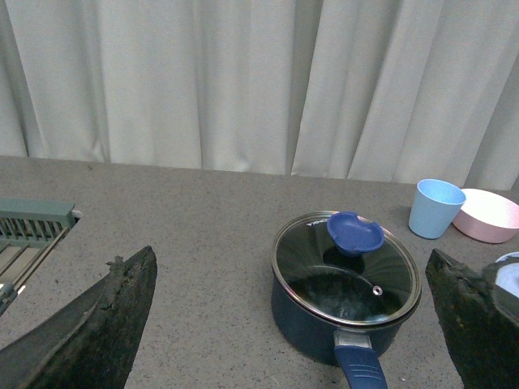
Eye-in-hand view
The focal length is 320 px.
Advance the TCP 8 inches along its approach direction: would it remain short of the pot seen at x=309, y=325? no
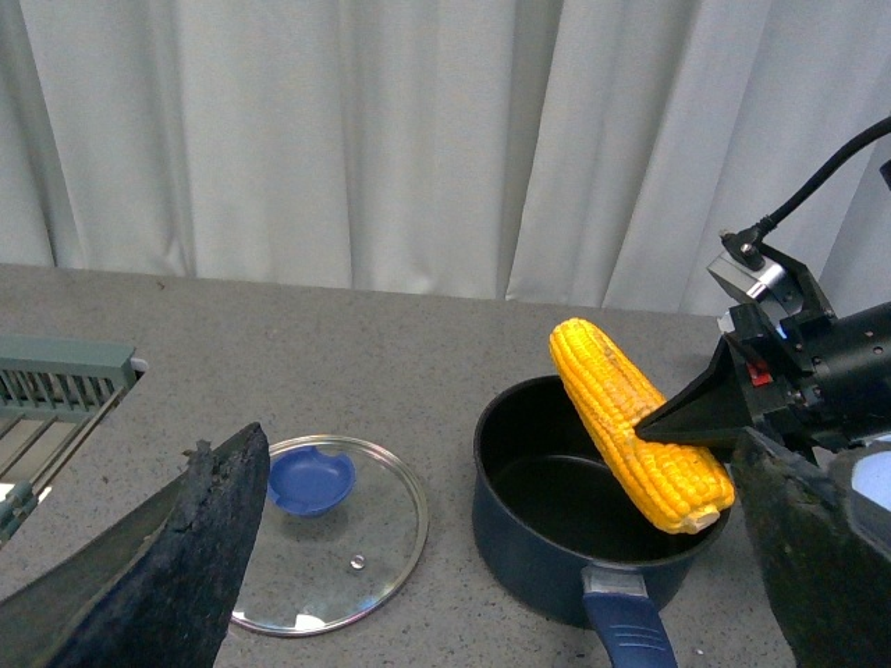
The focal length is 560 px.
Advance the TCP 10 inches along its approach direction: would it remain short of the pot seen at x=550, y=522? no
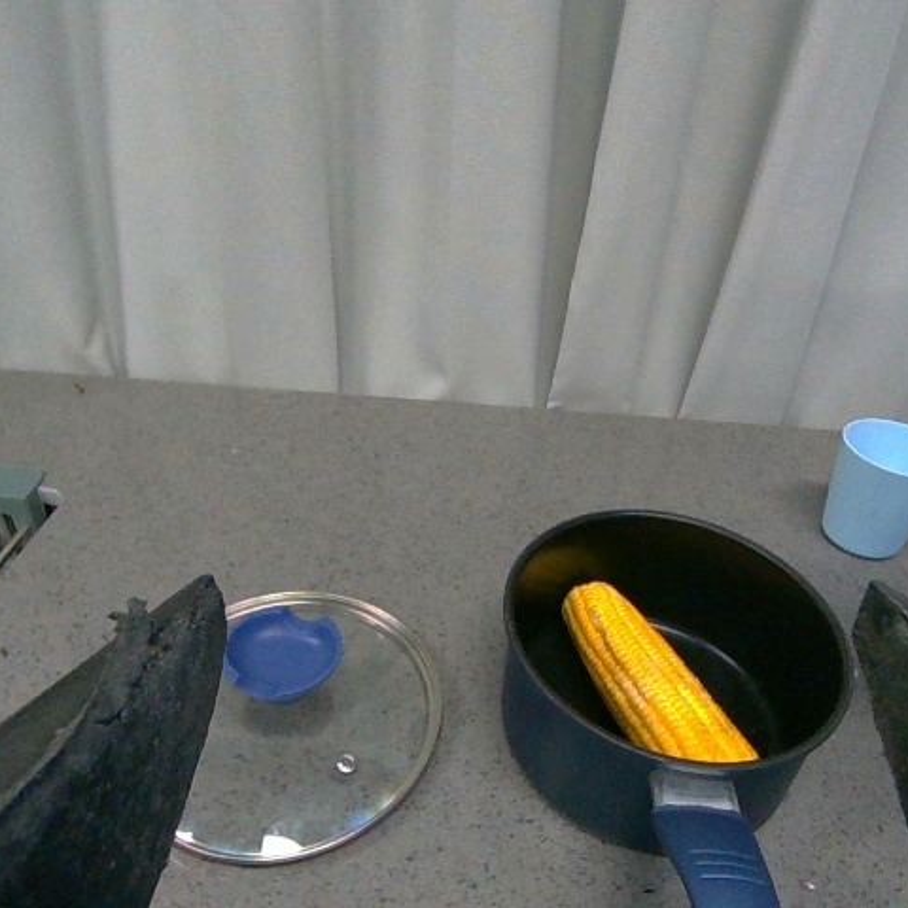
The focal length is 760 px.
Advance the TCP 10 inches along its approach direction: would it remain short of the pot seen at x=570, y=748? no
